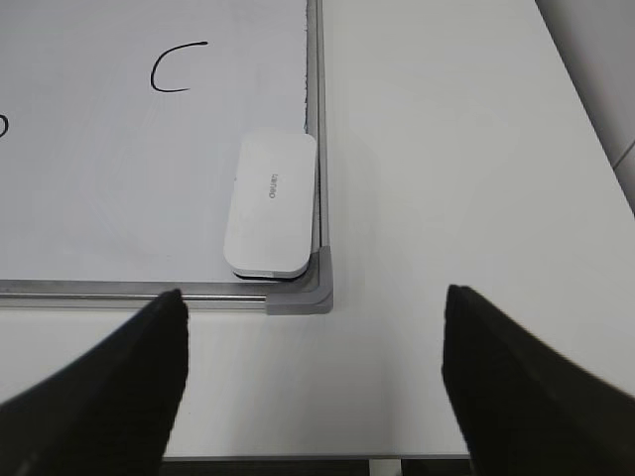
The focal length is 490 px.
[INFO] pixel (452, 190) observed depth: 41.3cm
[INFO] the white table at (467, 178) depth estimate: 42.1cm
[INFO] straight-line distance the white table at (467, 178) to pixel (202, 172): 22.6cm
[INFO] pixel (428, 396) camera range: 31.6cm
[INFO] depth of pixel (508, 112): 47.1cm
